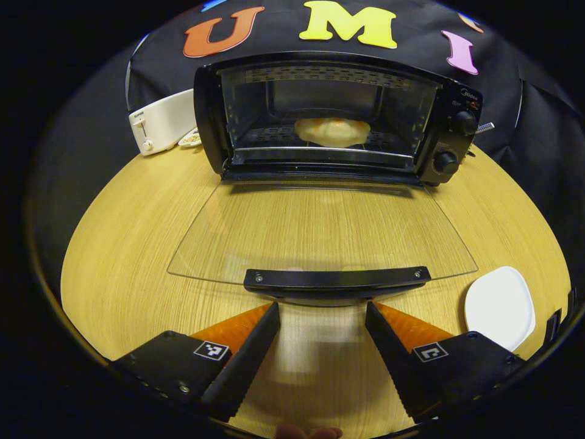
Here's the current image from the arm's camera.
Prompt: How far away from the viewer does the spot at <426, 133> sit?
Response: around 16.0 cm

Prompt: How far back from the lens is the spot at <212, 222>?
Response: around 20.5 cm

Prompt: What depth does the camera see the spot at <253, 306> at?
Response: around 14.0 cm

